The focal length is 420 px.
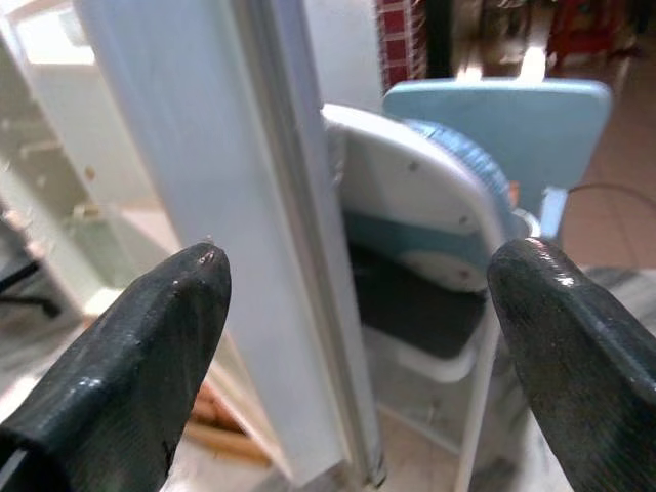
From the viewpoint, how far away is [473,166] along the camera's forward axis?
1.269 ft

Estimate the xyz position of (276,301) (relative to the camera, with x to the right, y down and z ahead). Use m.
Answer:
(-0.046, 0.053, 0.373)

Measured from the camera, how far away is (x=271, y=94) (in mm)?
275

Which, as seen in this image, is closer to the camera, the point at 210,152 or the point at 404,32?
the point at 210,152

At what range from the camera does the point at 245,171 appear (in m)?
0.30

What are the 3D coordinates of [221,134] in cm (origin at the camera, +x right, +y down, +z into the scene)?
(-7.1, -7.2, 28.0)

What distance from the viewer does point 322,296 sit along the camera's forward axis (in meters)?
0.37

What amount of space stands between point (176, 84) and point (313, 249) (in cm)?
15.7

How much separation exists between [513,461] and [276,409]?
2.009 feet

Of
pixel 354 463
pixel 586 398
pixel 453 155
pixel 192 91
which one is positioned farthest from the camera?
pixel 354 463

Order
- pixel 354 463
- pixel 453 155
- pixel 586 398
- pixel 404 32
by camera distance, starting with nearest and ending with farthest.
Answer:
pixel 586 398 → pixel 453 155 → pixel 354 463 → pixel 404 32

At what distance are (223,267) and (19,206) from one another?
3.261ft

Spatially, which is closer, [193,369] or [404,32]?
[193,369]

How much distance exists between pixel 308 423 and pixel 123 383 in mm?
465

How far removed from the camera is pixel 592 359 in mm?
64

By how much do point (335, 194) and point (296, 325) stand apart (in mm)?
138

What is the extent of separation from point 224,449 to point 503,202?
2.619 ft

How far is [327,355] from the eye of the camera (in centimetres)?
41.9

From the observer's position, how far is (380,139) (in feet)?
1.27

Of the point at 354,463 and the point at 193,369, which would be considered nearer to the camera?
the point at 193,369

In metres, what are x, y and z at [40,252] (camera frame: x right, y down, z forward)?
(-0.629, 0.023, 0.917)

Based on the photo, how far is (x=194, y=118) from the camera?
0.882 feet

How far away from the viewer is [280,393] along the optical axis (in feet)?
1.45
